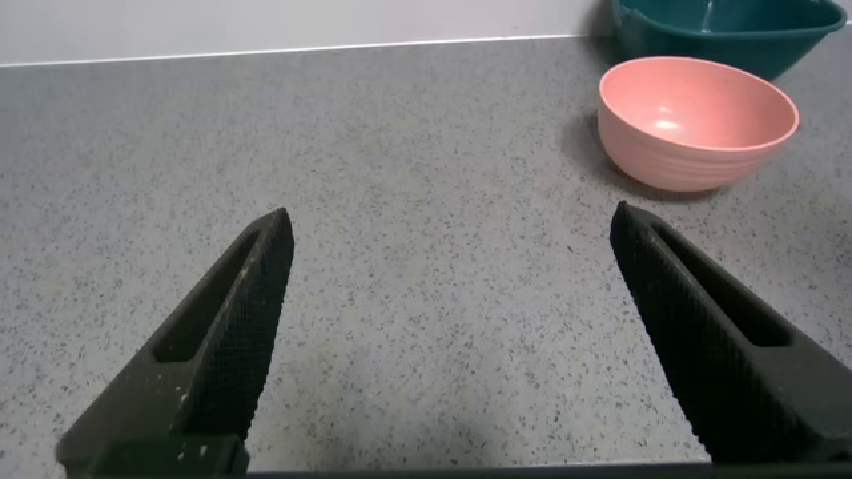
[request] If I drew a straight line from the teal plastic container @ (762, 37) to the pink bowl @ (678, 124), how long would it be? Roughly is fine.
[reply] 5 inches
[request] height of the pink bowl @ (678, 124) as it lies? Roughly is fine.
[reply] 3 inches
